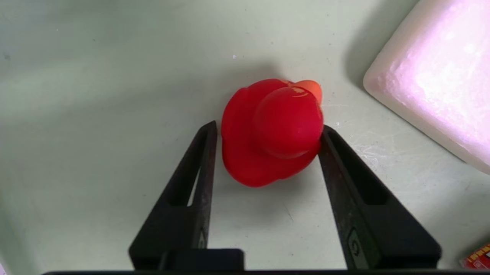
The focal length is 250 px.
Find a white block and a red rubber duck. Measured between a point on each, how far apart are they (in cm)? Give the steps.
White block: at (427, 75), depth ≈ 8.9 cm
Red rubber duck: at (273, 115), depth ≈ 9.1 cm
Offset in the image plane ≈ 5.8 cm
Depth offset = 9.1 - 8.9 = 0.2 cm
Total distance = sqrt(offset in the image plane^2 + depth offset^2) = sqrt(5.8^2 + 0.2^2) = 5.8 cm
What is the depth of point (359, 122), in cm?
12.0
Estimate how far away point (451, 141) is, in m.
0.107
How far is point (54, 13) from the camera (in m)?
0.111
